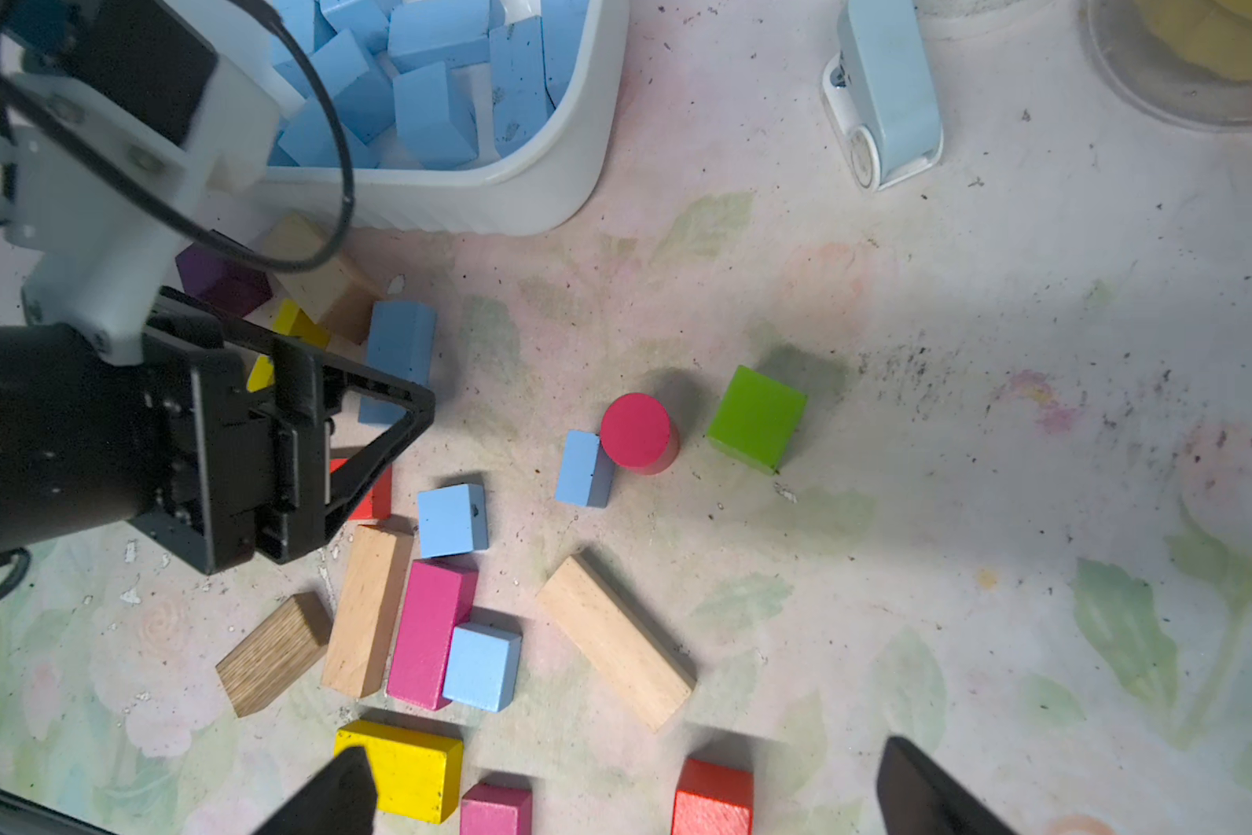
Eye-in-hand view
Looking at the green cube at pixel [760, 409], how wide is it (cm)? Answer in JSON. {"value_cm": 2.9}
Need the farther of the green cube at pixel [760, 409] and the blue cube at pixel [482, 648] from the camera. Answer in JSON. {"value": "blue cube"}
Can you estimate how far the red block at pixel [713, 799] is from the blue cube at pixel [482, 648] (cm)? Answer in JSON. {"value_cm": 11.2}
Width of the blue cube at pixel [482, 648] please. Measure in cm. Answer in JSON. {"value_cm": 3.2}
